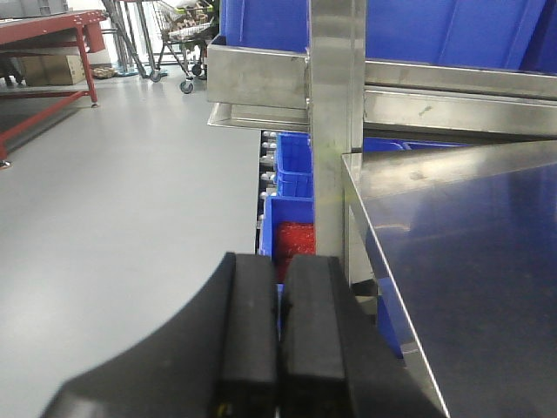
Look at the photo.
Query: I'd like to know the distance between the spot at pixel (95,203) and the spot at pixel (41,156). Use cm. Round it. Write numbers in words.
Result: Ninety-one centimetres
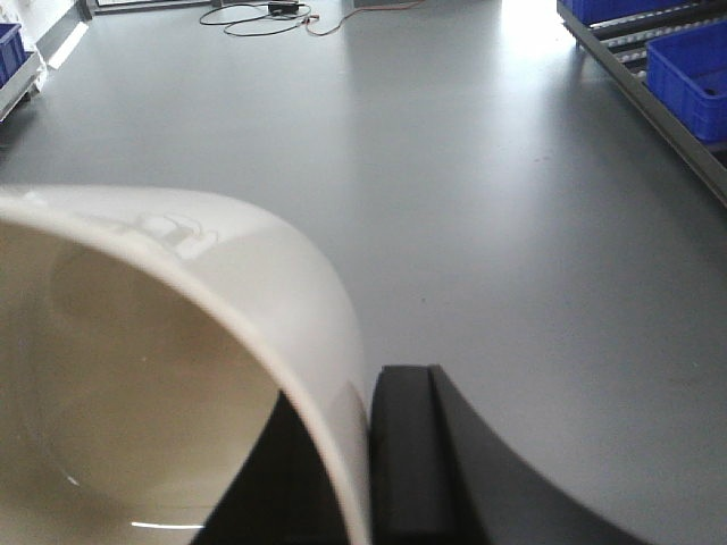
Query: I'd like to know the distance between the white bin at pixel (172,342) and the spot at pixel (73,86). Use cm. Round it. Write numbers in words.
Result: Three hundred two centimetres
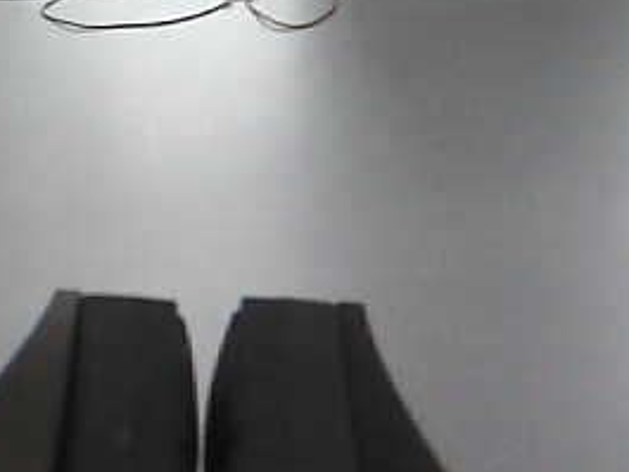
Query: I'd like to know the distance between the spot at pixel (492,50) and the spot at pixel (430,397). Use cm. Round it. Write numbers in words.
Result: One hundred six centimetres
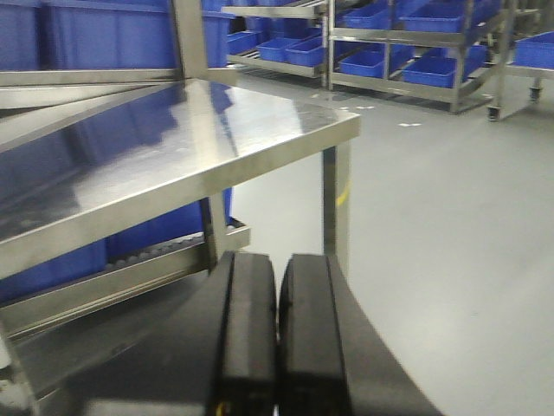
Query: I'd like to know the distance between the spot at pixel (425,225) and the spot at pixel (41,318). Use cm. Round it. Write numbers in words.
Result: One hundred forty-five centimetres
